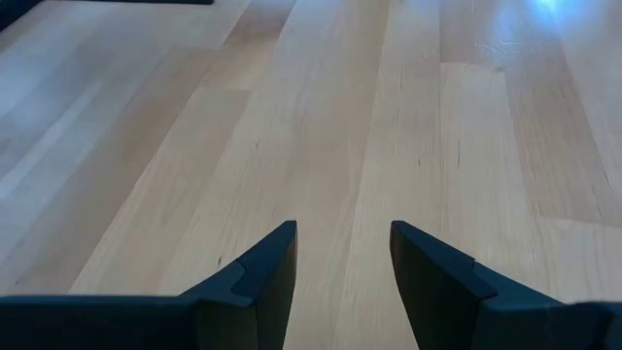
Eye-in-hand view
What's the distance from my viewpoint to pixel [488, 221]? 174 mm.
Can you tell if pixel [191, 142] is closer to the camera than pixel [479, 241]? No.
Which of these two is further from the camera: pixel [69, 213], pixel [282, 71]? Pixel [282, 71].
I'd like the distance from the camera to pixel [433, 138]. 209 mm.
the depth at pixel [198, 206]? 191 mm.
